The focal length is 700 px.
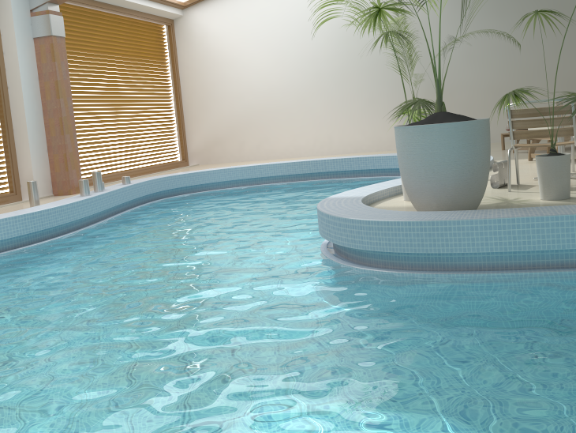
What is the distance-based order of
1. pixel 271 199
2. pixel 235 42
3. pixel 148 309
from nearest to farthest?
pixel 148 309 → pixel 271 199 → pixel 235 42

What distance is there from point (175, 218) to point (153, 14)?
6.61 metres

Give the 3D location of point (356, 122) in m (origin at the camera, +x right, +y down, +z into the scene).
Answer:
(1.32, -1.80, 13.42)

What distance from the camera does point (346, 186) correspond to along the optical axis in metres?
10.0

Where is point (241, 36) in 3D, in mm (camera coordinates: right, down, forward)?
(-936, -3580, 13825)

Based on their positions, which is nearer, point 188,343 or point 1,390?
point 1,390

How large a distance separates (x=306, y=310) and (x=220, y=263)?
1.62 meters

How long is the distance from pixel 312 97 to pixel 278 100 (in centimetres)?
71

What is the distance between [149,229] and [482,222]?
166 inches

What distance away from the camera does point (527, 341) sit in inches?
117

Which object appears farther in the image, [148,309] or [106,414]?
[148,309]

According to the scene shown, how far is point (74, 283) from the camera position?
5.04 meters

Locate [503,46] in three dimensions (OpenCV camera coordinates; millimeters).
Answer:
(3858, -3050, 12438)

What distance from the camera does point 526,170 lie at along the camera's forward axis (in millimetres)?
7415

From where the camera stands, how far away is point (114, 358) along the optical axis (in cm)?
327

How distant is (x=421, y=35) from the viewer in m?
12.8

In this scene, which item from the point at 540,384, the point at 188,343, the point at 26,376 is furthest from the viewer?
the point at 188,343

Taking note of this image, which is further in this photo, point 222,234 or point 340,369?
point 222,234

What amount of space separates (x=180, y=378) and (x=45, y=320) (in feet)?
4.89

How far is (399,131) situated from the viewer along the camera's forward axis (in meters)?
4.82

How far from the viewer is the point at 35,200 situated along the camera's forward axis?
825cm

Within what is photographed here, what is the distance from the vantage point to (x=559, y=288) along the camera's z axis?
3741 mm

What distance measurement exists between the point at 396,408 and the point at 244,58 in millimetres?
12128
